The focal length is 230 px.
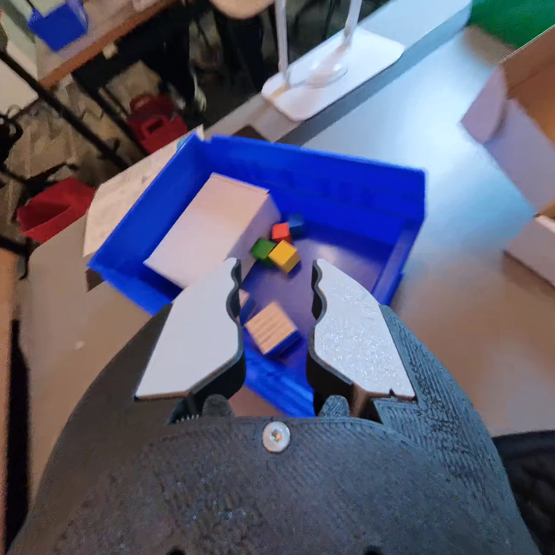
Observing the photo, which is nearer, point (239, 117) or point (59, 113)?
point (239, 117)

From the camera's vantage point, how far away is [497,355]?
0.211m

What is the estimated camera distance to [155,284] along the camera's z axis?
0.321 metres

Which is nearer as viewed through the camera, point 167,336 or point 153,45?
point 167,336

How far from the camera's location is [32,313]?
411 millimetres

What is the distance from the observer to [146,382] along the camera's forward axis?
6.4 cm

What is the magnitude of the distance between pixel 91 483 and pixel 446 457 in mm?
73

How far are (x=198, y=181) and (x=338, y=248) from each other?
221 millimetres

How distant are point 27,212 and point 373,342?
226.8cm

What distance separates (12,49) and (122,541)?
4624 millimetres

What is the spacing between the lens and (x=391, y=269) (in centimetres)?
21.6

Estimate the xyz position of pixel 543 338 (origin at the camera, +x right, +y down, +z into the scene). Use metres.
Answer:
(0.236, 0.054, 0.206)

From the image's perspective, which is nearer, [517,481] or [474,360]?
[517,481]

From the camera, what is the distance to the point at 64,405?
32.1 centimetres

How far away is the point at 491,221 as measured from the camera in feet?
0.839

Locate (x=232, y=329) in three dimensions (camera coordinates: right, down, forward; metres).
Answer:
(-0.016, 0.018, 0.081)

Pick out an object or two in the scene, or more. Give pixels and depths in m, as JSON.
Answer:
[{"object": "plain wooden cube", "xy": [270, 327], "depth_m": 0.238}, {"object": "yellow cube", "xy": [284, 255], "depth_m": 0.280}, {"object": "blue cube", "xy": [295, 222], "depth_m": 0.300}, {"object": "shut white mailer box", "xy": [210, 228], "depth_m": 0.293}, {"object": "blue bin", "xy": [354, 183], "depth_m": 0.229}, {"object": "green cube", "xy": [262, 249], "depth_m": 0.293}]

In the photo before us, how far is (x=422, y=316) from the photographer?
240 millimetres
